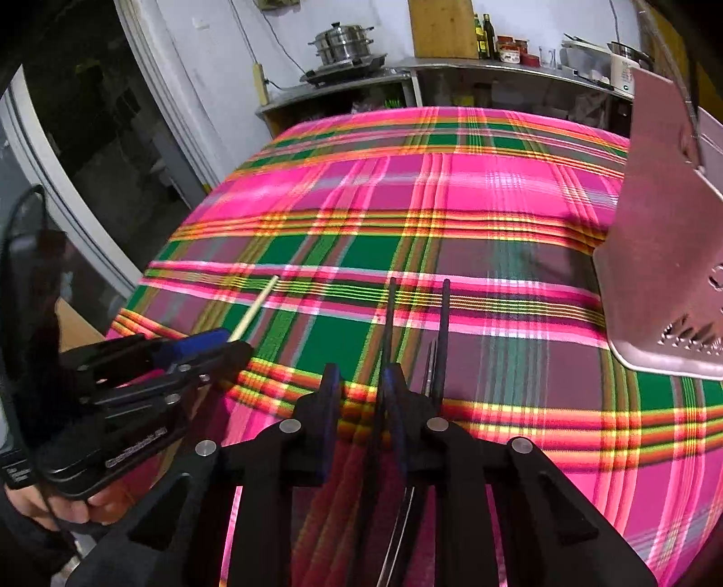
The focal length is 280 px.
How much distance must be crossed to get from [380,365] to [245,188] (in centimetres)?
31.8

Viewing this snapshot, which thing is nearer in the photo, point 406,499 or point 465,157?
point 406,499

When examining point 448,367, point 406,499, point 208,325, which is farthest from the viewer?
point 208,325

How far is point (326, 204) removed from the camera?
247mm

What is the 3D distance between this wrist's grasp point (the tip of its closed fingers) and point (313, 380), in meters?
0.034

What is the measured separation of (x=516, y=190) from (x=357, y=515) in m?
0.257

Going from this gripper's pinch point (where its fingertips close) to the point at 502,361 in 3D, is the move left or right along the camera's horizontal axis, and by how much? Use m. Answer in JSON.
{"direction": "right", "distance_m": 0.071}

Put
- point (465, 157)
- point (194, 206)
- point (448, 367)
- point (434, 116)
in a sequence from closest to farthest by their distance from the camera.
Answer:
1. point (448, 367)
2. point (465, 157)
3. point (434, 116)
4. point (194, 206)

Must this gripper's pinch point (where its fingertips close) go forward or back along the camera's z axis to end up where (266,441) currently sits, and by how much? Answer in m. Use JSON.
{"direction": "back", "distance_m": 0.060}

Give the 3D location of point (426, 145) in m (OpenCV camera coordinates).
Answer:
(0.079, -0.188, 0.284)

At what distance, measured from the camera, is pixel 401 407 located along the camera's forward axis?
9.0 centimetres

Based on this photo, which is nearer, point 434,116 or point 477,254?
point 477,254

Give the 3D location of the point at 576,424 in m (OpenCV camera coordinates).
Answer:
(0.104, 0.058, 0.094)

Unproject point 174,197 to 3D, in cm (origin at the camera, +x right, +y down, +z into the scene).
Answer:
(-196.8, -112.3, 231.4)

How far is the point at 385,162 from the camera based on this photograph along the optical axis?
0.274 m

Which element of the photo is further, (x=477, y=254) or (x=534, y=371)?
(x=477, y=254)

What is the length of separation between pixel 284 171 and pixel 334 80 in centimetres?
97.1

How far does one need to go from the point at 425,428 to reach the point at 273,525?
2.06 inches

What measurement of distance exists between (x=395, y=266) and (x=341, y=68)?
1159 millimetres

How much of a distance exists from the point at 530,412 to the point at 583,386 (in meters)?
0.035

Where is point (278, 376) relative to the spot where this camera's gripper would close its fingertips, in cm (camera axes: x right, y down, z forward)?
(-4.9, 0.7, 2.6)

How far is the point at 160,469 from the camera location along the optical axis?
0.131 metres

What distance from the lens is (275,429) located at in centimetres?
7.5

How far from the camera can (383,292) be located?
17.2cm

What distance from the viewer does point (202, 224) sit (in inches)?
12.07

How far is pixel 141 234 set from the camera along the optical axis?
7.112 ft

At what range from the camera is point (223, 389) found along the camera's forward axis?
0.159 m
